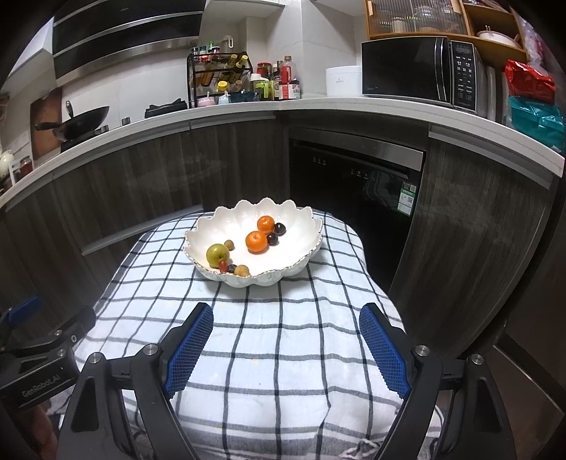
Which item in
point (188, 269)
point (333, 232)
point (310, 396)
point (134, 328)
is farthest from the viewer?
point (333, 232)

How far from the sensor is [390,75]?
50.2cm

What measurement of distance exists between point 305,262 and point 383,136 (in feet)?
1.33

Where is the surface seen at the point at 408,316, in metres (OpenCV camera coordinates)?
(0.393, 0.231, 0.597)

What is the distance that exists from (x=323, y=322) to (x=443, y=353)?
507 millimetres

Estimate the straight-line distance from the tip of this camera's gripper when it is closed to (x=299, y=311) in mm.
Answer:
221

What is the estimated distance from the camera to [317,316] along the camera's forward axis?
326 millimetres

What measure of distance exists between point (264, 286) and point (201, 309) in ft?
0.85

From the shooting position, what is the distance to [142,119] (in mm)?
897

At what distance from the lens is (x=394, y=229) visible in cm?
56.5

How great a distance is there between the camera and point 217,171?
31.60 inches

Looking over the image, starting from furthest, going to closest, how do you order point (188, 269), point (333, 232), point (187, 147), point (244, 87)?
point (244, 87)
point (187, 147)
point (333, 232)
point (188, 269)

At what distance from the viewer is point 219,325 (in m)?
0.32

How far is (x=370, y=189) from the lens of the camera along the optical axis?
595mm

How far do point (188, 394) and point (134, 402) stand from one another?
0.288ft

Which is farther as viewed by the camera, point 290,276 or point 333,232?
point 333,232

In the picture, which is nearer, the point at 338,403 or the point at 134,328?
the point at 338,403

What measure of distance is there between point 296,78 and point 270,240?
0.85 m

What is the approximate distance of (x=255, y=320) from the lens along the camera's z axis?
0.33m

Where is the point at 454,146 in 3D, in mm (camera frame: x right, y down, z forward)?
(360, -209, 326)

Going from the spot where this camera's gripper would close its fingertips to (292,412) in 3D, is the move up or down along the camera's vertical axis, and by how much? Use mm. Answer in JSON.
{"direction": "down", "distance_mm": 161}

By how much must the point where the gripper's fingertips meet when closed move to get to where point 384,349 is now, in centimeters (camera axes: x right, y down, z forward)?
(4.2, 0.9, -4.9)

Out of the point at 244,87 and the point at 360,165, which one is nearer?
the point at 360,165

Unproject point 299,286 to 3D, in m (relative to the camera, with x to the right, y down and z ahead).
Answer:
(0.025, 0.075, 0.386)

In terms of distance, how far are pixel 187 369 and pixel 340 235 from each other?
1.569ft

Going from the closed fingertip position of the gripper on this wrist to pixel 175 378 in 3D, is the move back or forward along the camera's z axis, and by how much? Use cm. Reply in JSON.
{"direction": "back", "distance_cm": 6.6}

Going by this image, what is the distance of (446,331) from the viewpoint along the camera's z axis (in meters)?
0.47
